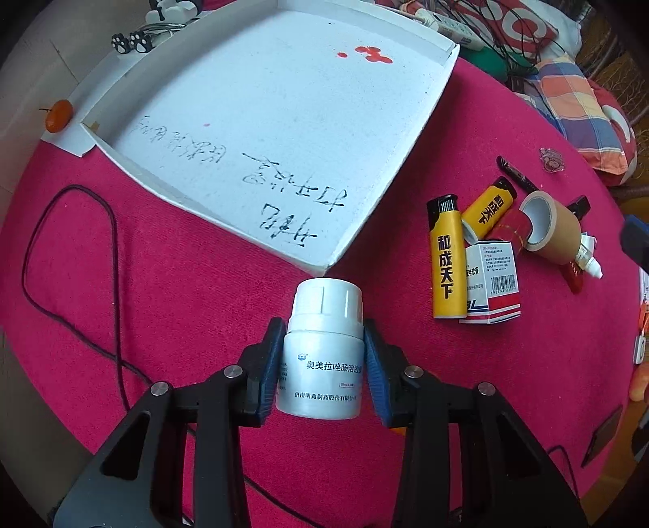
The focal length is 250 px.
**in this photo, which way does the small medicine box at x=493, y=284 have to slide to end up at the white medicine bottle: right or left?
(a) right (b) left**
(b)

**To reach the wide white tray at x=264, y=122, which way would the small medicine box at x=493, y=284 need to slide across the image, right or left?
(a) right (b) left**
(b)

**Considering only width, is the white medicine bottle narrow enough to pass between fingers opened to 50 mm?
(a) No (b) Yes**
(b)

**Seen from the camera, does the white medicine bottle appear farther or closer than the wide white tray at x=264, y=122?
(a) closer (b) farther**
(a)

**is the white medicine bottle down or up from the wide white tray at x=264, y=122 in the photo? select one
(a) down (b) up**
(a)

**Image-space vertical direction of the small medicine box at x=493, y=284 relative to the wide white tray at x=264, y=122: up or down?
(a) down (b) up**
(a)

